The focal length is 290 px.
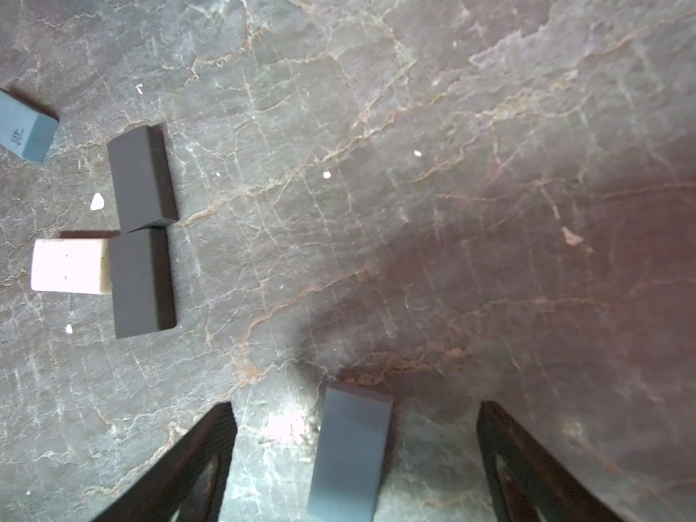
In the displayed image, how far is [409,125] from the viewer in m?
0.12

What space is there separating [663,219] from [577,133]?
0.04 meters

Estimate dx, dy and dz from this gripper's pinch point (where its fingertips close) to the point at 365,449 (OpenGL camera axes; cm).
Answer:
(0.3, -1.4, -1.1)

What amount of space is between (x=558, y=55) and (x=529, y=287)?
3.19 inches

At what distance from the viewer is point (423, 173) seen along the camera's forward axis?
115mm

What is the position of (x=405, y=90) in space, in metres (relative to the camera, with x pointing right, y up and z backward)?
(0.024, 0.065, -0.119)

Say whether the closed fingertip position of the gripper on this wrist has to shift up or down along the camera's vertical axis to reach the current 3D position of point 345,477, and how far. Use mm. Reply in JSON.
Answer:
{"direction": "down", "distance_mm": 24}

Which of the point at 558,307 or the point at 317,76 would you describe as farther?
the point at 317,76

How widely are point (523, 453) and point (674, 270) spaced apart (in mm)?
81

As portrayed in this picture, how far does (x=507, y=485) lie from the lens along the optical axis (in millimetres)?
81

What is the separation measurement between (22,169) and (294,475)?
21.6 centimetres

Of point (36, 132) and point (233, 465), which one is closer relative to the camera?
point (233, 465)

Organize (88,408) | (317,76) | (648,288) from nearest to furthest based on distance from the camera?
(648,288), (317,76), (88,408)

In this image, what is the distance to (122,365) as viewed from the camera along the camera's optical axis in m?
0.15

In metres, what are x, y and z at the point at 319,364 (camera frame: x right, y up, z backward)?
(-0.012, -0.040, -0.123)

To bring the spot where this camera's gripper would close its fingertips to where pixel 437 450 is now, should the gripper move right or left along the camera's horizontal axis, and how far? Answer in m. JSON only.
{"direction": "right", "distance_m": 0.030}

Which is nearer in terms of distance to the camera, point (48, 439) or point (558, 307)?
point (558, 307)

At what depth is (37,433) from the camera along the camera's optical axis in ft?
0.52

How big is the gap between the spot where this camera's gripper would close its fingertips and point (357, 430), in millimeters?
14

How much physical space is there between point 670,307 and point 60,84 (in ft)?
0.98

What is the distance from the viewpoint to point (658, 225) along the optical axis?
0.10 metres

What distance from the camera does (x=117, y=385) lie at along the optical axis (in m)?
0.15

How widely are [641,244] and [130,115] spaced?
23.0cm

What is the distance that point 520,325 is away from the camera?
0.343ft

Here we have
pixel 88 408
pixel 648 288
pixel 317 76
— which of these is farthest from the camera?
pixel 88 408

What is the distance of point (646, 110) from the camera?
98mm

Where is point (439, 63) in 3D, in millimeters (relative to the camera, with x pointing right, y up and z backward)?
(37, 74, -116)
